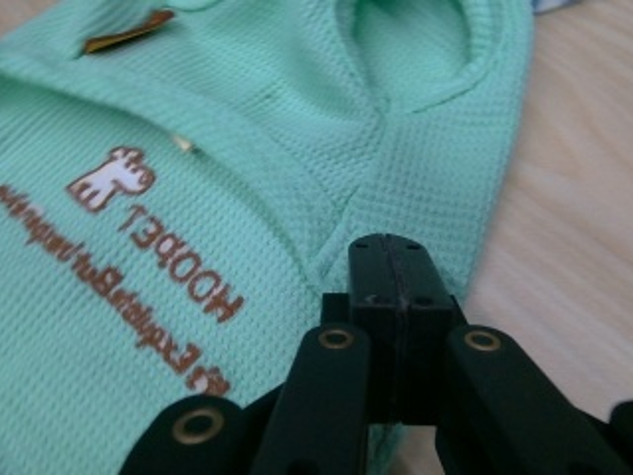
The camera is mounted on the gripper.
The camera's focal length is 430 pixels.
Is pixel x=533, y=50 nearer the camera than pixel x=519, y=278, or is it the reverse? pixel x=519, y=278
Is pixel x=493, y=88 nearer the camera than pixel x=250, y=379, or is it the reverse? pixel x=250, y=379
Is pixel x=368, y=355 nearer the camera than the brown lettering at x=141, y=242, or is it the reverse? pixel x=368, y=355
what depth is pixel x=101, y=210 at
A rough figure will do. ~11 cm
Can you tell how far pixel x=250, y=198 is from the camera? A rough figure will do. ~11 cm
